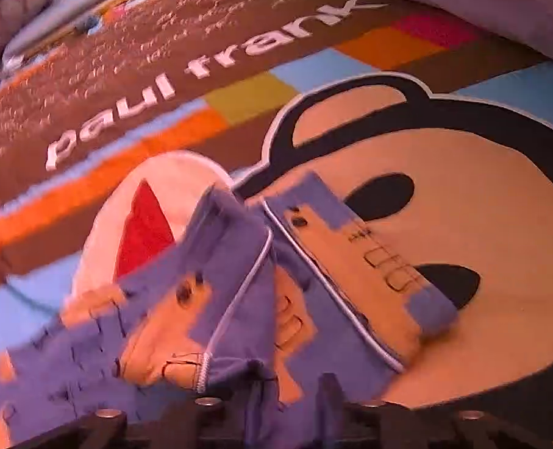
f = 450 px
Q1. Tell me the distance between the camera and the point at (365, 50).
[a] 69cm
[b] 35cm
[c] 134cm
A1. b

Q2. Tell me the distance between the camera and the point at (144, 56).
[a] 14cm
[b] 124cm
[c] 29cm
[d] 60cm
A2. d

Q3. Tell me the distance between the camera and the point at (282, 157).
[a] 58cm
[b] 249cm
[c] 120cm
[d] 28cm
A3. d

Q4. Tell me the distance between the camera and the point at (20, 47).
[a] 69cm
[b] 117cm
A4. b

